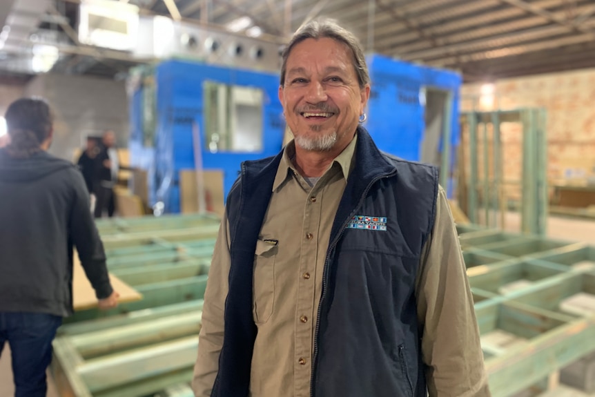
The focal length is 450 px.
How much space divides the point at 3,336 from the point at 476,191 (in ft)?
22.8

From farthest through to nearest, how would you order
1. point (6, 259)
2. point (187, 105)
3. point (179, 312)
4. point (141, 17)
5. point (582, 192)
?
1. point (582, 192)
2. point (141, 17)
3. point (187, 105)
4. point (179, 312)
5. point (6, 259)

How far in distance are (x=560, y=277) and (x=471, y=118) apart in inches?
168

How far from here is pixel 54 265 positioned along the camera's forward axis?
1.95 metres

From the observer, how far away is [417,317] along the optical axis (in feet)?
3.85

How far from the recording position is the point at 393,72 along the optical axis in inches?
275

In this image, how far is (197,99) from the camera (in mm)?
6906

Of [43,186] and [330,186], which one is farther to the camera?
[43,186]

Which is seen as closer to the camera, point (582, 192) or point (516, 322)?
point (516, 322)

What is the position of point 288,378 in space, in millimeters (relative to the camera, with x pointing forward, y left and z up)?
(1141, 24, -459)

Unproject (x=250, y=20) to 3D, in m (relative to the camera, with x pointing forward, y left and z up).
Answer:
(9.72, 1.03, 3.88)

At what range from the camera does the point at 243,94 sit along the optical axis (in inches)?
361

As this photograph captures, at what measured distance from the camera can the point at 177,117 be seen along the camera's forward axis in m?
6.77

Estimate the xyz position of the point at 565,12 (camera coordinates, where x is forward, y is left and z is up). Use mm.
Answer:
(7719, -4645, 3228)

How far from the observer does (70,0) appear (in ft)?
17.4

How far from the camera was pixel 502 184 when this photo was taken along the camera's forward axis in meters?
6.98

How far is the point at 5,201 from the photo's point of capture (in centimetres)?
191

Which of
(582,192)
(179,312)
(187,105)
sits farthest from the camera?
(582,192)

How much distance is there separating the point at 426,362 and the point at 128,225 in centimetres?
434

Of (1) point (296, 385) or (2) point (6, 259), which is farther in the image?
(2) point (6, 259)

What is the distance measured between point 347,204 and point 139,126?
7721 millimetres

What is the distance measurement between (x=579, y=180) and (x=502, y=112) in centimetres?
572

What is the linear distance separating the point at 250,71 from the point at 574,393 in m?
6.36
